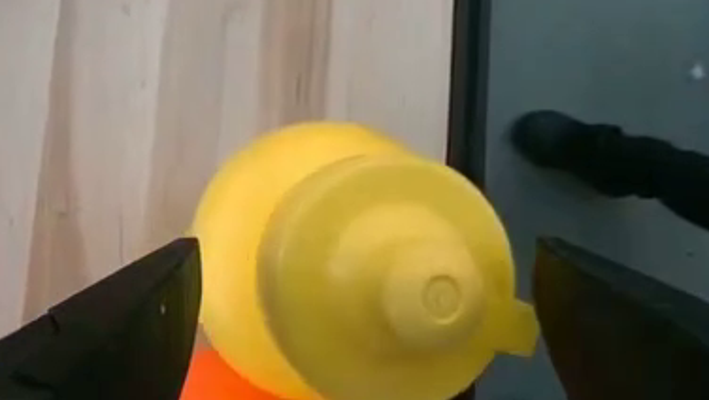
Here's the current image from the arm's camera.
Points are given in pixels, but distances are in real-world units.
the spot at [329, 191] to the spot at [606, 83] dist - 1.297 m.
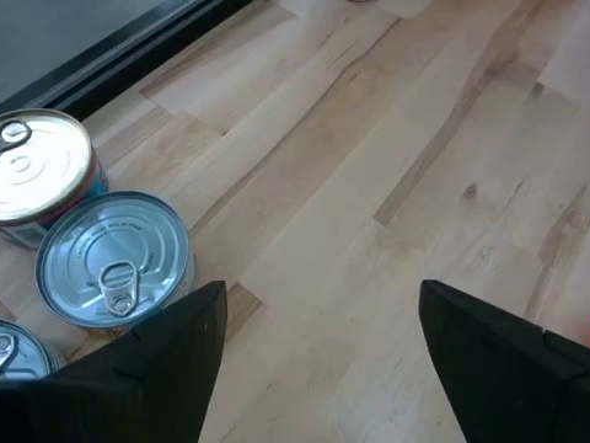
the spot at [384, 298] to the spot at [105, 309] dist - 0.166 m.
